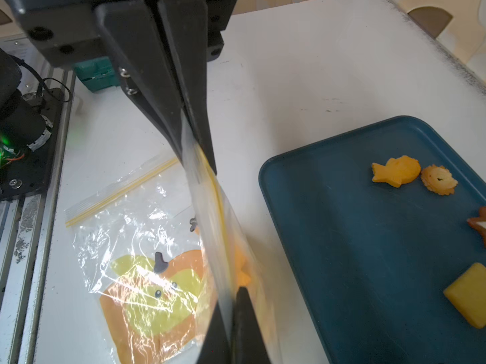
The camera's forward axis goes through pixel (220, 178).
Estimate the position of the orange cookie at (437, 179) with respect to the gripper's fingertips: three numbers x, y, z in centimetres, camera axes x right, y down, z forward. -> (26.7, -4.5, 19.4)
